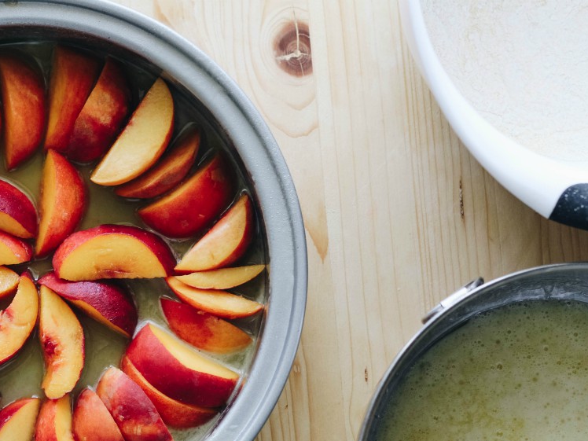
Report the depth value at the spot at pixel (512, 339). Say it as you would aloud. sixty-six centimetres
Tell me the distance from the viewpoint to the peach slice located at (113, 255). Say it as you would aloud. sixty-five centimetres
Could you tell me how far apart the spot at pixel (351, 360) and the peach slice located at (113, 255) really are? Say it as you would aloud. fifteen centimetres
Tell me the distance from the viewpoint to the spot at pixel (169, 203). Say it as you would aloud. sixty-five centimetres
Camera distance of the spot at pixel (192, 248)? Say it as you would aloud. sixty-six centimetres
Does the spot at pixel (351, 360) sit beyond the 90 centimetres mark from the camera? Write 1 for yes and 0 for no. 0
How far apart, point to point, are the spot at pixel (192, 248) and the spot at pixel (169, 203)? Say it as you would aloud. three centimetres
